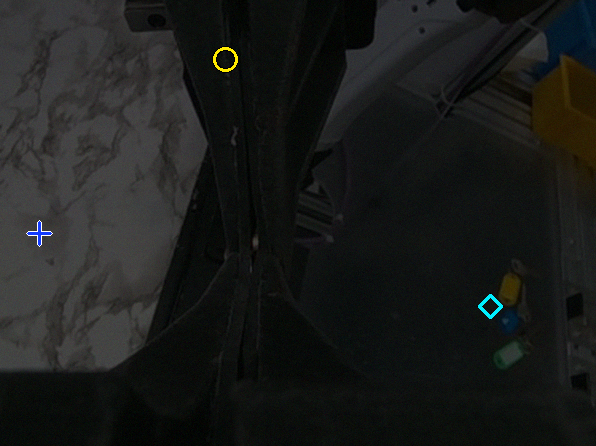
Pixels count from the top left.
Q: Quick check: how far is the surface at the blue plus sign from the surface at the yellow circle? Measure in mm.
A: 508
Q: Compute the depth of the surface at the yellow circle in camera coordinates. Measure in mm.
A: 141
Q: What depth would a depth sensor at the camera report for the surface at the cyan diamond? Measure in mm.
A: 799
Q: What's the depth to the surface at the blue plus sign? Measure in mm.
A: 590
